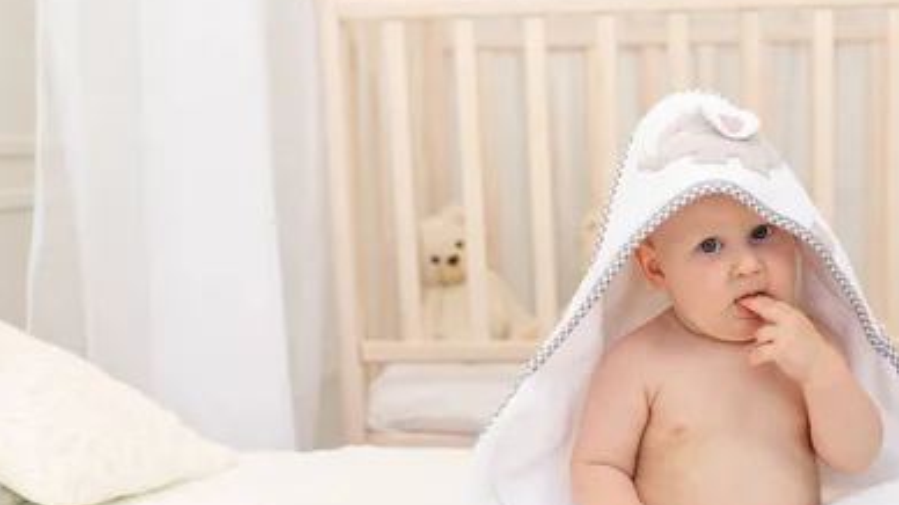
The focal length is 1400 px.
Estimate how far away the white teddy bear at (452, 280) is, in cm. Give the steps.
Opposite edges: (460, 203), (460, 339)
Actual size ~ 25.3 cm
Size in pixels = 339 - 203 = 136 px
Depth = focal length * actual size / size in pixels = 1400 * 25.3 / 136 = 260.4 cm
